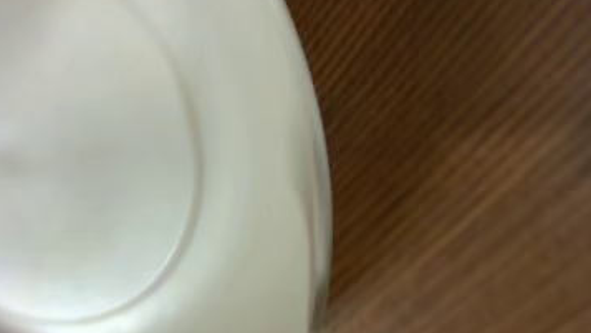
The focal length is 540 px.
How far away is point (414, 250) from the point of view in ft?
0.484

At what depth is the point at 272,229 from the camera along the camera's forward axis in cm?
15.3

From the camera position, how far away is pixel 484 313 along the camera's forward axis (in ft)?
0.486

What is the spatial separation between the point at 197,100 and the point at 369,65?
4.8cm

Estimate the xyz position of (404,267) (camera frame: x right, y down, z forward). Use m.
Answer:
(0.031, 0.028, 0.149)

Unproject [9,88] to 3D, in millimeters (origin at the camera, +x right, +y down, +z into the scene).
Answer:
(-85, -23, 161)

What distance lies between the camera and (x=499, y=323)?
0.148m

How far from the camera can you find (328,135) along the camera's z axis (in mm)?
145

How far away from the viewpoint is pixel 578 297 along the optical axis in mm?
141

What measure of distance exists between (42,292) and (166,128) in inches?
3.01

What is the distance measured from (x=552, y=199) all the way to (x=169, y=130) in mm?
105

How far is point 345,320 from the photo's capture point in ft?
0.518

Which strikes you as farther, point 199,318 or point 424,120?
point 199,318

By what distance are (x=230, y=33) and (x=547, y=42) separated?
3.10 inches

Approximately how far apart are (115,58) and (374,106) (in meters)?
0.073

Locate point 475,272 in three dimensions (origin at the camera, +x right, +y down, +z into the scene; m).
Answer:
(0.049, 0.029, 0.146)

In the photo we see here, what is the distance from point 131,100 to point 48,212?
4.9cm

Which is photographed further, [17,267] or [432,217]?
[17,267]

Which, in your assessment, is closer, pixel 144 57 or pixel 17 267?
pixel 144 57

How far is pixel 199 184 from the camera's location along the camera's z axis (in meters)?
0.156

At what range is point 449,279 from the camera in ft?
0.484
